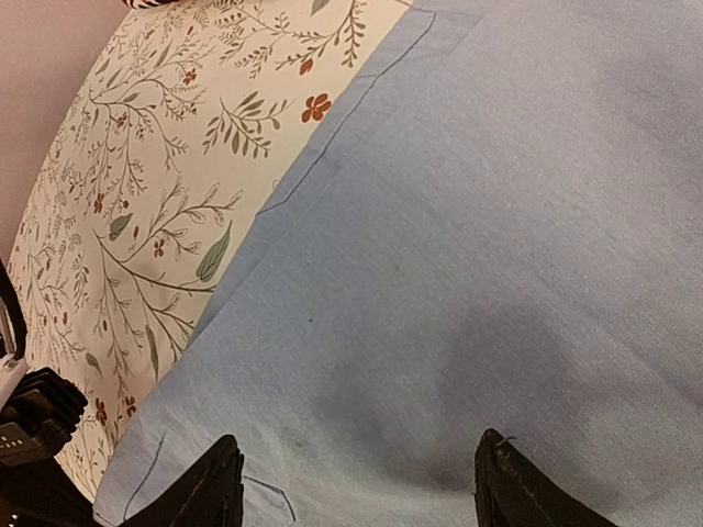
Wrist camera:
<question>The spot at (600, 483) or the spot at (499, 41): which one is nearer the camera? Answer in a sentence.</question>
<answer>When the spot at (600, 483) and the spot at (499, 41) are compared by distance to the camera, the closer is the spot at (600, 483).</answer>
<question>Say the depth of the spot at (55, 303). Answer in a sentence.</question>
<answer>The spot at (55, 303) lies at roughly 269 millimeters from the camera.</answer>
<question>what depth is the spot at (287, 250) at
Answer in a sentence.</question>
<answer>Judging by eye, the spot at (287, 250) is 151 millimeters from the camera.</answer>
<question>Which of these is closer to the viewer: the spot at (127, 376) or the spot at (592, 248)? Answer in a sentence.</question>
<answer>From the camera's viewpoint, the closer of the spot at (127, 376) and the spot at (592, 248) is the spot at (592, 248).</answer>
<question>How far back from the lens is the spot at (377, 464)? Answer in a sentence.</question>
<answer>The estimated depth of the spot at (377, 464) from the camera is 121 millimeters.</answer>
